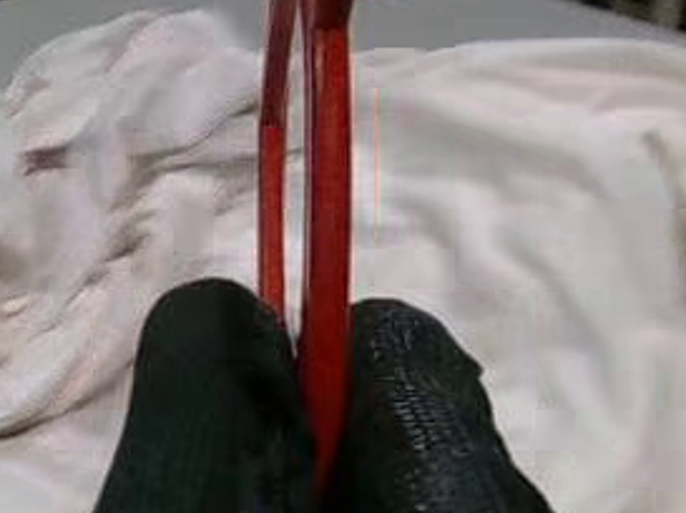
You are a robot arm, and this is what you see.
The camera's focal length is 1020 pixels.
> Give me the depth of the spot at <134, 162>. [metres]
About 0.405 m
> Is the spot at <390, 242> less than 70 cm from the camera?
Yep
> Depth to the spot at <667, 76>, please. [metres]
About 0.439 m
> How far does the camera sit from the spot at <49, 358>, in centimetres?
About 29.9 cm
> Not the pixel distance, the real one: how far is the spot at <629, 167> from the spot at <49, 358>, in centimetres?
About 21.0 cm
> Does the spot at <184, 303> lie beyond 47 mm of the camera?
Yep
